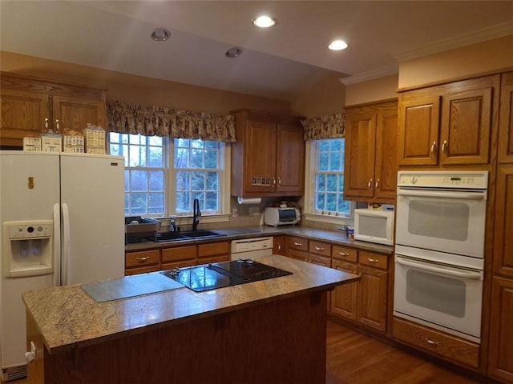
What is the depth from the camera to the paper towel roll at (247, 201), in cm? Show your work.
Edges: (237, 200), (261, 200)
True span across the view ≈ 30.2 cm
Span in the image = 261 - 237 = 24 px
Focal length ≈ 370 px
Distance from the camera = focal length * true span / span in the image = 370 * 30.2 / 24 = 465.6 cm
